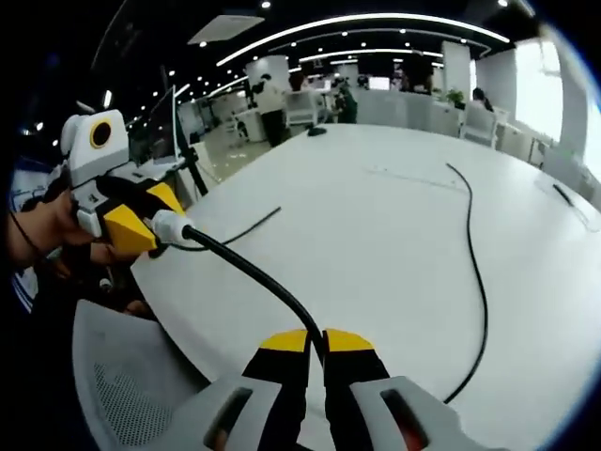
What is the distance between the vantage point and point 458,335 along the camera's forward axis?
0.174 meters

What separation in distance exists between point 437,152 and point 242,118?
401.8 centimetres

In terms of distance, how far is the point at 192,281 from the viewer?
0.318 metres

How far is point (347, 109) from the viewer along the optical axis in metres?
2.077

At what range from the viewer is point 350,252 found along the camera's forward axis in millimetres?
316

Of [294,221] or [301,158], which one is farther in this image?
[301,158]

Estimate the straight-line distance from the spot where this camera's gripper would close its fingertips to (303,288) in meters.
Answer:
0.155

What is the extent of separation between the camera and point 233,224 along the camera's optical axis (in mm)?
431

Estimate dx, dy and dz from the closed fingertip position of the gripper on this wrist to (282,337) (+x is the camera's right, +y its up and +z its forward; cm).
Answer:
(-1.8, 1.0, -3.7)

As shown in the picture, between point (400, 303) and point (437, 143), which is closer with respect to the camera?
point (400, 303)

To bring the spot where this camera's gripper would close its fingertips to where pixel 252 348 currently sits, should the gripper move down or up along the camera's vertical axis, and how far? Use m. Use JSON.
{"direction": "down", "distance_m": 0.086}

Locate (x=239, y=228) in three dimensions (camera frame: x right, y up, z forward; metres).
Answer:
(-0.152, 0.010, 0.413)

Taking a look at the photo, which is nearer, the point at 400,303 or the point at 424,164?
the point at 400,303

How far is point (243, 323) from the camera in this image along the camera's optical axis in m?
0.247

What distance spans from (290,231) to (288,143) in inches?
24.87

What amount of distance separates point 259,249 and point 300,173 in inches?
12.07

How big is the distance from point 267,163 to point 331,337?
27.54 inches

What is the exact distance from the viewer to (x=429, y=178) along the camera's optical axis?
0.451 metres

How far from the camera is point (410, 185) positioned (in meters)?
0.439

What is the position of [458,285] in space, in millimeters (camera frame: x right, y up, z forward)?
(220, -77, 227)

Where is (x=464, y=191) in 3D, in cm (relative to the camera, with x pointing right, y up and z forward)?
(40.0, 10.9, 39.3)

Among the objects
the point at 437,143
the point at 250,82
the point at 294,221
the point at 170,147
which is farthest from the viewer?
the point at 250,82

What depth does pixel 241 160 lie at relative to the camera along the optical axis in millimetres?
3133

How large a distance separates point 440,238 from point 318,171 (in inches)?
15.10

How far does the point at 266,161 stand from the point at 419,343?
2.386ft

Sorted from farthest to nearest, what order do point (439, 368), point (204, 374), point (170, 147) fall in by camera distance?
point (170, 147) → point (204, 374) → point (439, 368)

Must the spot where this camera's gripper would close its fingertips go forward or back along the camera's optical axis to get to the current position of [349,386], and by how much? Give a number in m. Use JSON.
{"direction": "back", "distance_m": 0.074}
